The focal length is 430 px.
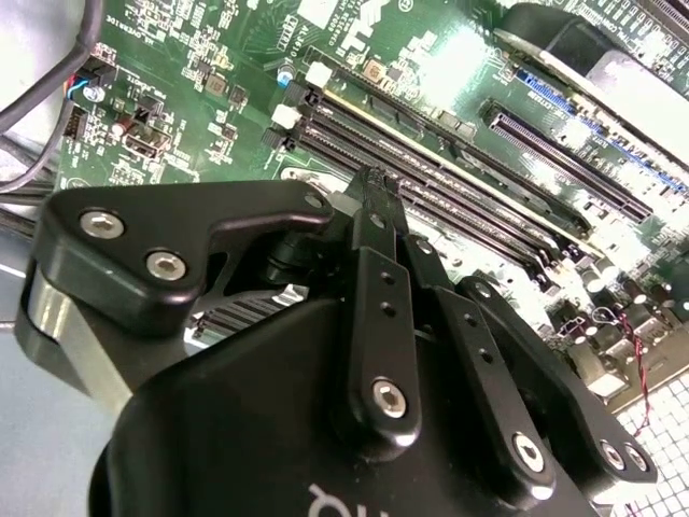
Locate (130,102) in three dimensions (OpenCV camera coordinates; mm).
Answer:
(-89, -65, 178)

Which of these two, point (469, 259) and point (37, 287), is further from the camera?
point (469, 259)

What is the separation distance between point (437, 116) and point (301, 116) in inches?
2.23

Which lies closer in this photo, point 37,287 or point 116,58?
point 37,287

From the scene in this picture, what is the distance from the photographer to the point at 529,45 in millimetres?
109

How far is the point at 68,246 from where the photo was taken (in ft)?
0.221

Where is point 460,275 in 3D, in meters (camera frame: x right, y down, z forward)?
(0.062, 0.010, 0.223)

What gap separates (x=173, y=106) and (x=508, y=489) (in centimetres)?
17.8

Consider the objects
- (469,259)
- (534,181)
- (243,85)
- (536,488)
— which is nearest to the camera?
(536,488)

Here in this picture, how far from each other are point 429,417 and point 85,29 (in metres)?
0.170

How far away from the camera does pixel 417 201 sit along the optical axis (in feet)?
0.642

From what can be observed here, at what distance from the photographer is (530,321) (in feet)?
0.790

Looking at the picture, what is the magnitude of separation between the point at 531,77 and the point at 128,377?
0.161 meters

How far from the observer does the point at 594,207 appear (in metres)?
0.197

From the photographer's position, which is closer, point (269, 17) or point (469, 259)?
point (269, 17)

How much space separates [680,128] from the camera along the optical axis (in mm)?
108

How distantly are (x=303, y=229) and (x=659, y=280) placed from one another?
0.686 ft

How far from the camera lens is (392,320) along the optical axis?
0.279 feet

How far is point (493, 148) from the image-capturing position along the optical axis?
0.603 ft

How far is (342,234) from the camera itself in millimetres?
122

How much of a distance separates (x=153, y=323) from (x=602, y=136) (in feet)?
0.621

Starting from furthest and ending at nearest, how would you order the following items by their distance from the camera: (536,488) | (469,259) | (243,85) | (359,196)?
(469,259), (243,85), (359,196), (536,488)

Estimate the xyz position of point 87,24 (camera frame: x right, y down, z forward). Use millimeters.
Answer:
(-90, -83, 150)
